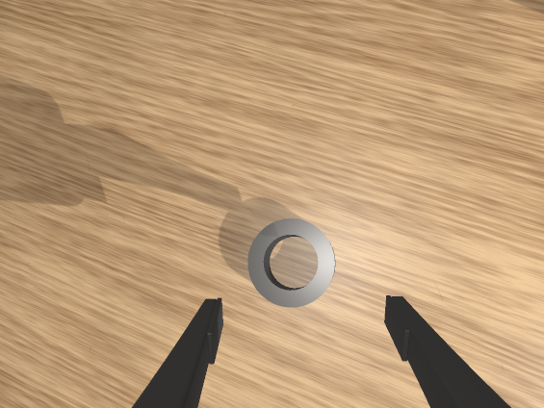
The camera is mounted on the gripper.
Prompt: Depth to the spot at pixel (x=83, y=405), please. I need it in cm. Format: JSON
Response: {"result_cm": 24.7}

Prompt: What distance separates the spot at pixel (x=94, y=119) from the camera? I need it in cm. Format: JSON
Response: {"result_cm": 27.8}

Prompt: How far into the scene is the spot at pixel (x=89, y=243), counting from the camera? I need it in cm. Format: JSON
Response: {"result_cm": 26.4}

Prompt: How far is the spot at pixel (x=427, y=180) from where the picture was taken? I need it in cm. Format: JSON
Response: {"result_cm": 22.8}

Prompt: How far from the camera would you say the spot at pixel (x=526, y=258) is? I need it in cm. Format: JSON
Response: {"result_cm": 21.2}

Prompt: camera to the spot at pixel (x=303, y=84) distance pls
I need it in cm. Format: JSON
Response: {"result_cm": 25.2}

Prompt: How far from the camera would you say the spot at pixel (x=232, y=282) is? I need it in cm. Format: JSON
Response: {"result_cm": 24.1}

